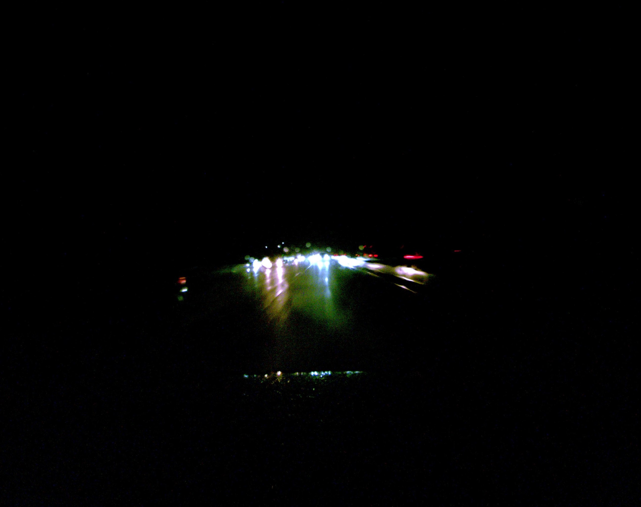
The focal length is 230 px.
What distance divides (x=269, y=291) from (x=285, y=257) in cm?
2766

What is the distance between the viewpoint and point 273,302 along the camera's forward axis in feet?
26.8

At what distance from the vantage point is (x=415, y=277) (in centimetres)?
826

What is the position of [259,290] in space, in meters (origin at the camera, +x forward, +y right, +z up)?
(11.11, -3.07, -1.70)

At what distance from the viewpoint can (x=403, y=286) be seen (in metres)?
9.11

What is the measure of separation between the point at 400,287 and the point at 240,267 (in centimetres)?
4416

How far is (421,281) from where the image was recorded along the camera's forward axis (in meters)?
7.71

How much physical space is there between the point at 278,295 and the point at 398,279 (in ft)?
17.6

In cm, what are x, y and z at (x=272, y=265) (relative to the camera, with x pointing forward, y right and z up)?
(3496, -759, -139)

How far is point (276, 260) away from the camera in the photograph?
35.2 metres

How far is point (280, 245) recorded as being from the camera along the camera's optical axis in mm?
35722

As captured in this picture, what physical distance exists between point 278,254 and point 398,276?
27.0 meters

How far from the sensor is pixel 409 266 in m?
13.6

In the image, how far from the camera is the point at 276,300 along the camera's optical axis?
853cm

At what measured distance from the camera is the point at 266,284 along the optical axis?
13593 millimetres

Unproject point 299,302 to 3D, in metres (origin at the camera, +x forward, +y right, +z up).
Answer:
(7.76, -0.78, -1.59)
